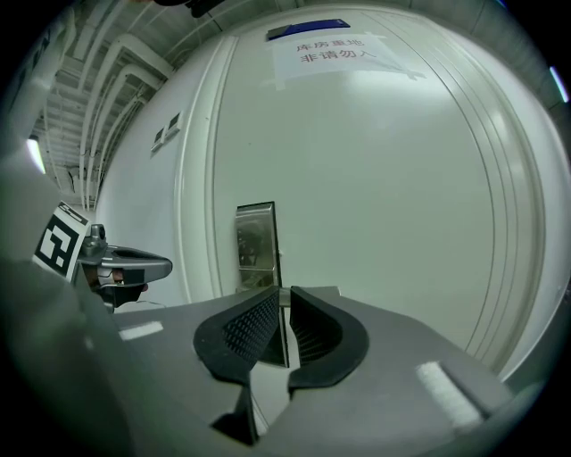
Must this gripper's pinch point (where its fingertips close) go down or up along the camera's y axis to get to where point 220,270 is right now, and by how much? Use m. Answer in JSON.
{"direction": "down", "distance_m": 0.033}

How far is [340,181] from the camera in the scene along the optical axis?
17.8 cm

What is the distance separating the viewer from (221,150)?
0.792ft

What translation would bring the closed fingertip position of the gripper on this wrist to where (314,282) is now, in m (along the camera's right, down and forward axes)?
(0.050, 0.032, 0.082)

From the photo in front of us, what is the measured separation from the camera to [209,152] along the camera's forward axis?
0.253m

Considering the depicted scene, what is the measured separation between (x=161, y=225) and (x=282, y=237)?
0.377 meters

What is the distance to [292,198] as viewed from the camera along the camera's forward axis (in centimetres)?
19.9

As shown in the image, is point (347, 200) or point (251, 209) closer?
point (347, 200)

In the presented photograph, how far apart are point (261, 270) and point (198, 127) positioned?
0.366 meters

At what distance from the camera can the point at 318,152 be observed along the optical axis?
0.187 meters

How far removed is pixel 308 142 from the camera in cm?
19.1

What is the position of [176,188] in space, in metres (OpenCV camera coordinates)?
(-0.250, -0.084, 0.254)

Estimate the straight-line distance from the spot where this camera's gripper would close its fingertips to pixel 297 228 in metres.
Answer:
0.105

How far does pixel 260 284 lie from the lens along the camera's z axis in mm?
199

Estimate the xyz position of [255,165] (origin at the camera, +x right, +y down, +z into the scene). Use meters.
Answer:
(-0.051, -0.103, 0.217)

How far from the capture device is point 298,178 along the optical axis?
19.6 cm

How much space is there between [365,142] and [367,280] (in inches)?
8.00

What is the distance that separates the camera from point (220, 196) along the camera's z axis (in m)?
0.238

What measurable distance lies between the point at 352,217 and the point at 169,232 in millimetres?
424

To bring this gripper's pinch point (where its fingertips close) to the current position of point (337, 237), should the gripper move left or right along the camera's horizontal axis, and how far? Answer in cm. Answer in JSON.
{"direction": "right", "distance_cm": 8.0}

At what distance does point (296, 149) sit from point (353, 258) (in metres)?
0.185

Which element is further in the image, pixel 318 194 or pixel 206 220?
pixel 206 220

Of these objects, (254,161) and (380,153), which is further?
(254,161)

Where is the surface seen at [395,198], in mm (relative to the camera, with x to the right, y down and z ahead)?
(154, -37, 156)

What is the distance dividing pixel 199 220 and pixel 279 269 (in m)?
0.192
